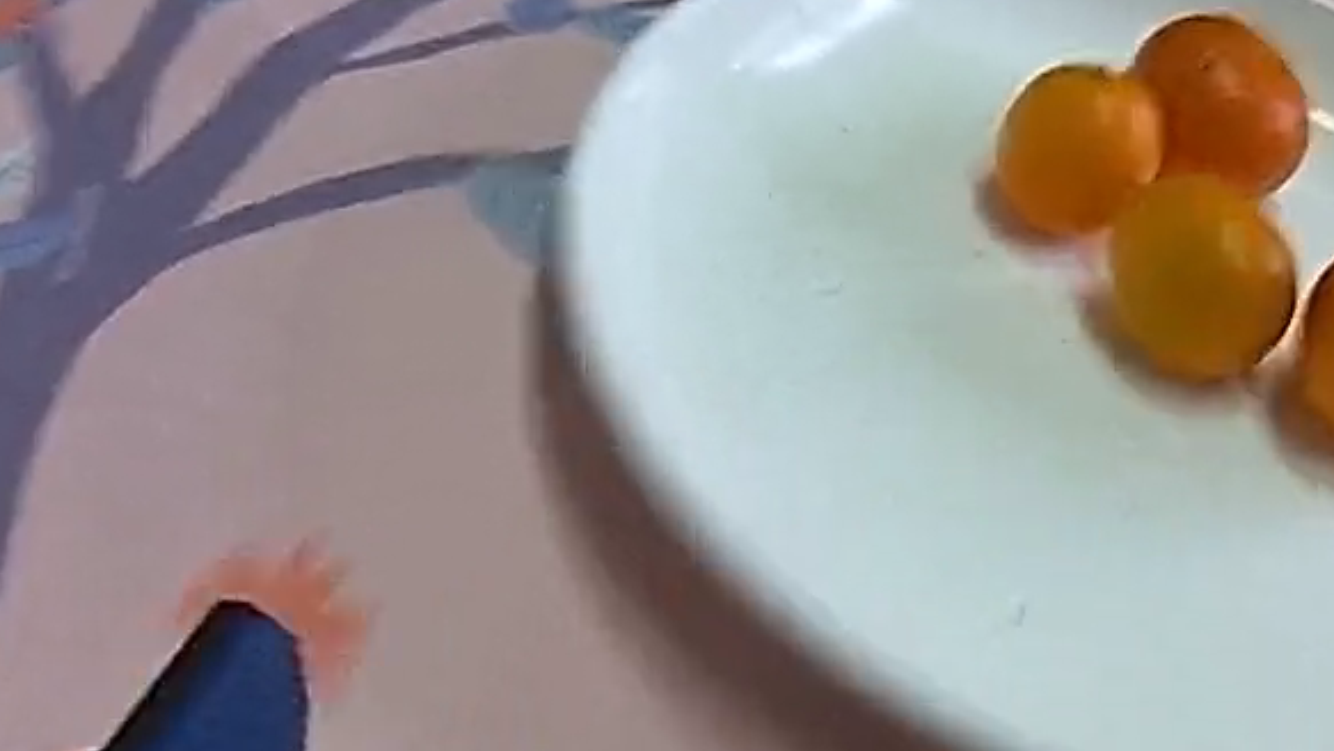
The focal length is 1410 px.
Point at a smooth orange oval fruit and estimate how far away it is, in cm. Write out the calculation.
Pixel: (1076, 145)
Edge pixels: (1077, 65), (1077, 232)
Apparent size = 232 - 65 = 167 px
Physical size ≈ 3.5 cm
Distance = focal length × physical size / apparent size = 1410 × 3.5 / 167 = 29.6 cm
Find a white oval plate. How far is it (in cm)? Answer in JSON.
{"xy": [1101, 580], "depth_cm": 23.7}
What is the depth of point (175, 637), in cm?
20.0
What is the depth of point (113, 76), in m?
0.300
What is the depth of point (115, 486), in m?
0.219
